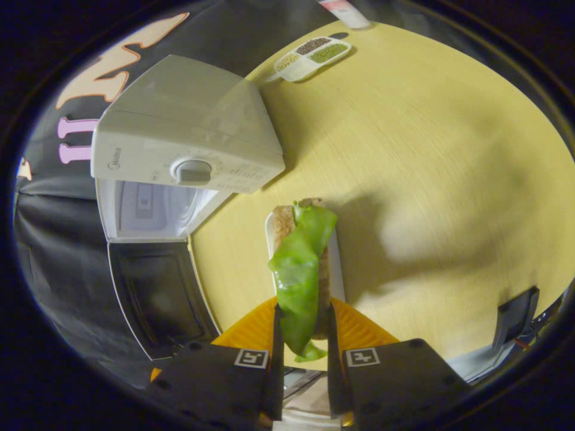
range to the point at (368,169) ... 0.202 metres
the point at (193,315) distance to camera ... 0.416 metres
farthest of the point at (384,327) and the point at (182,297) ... the point at (182,297)
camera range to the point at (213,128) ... 0.172 metres
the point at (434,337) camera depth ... 0.125 metres
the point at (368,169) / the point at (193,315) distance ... 0.563 metres
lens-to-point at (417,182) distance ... 0.164 metres
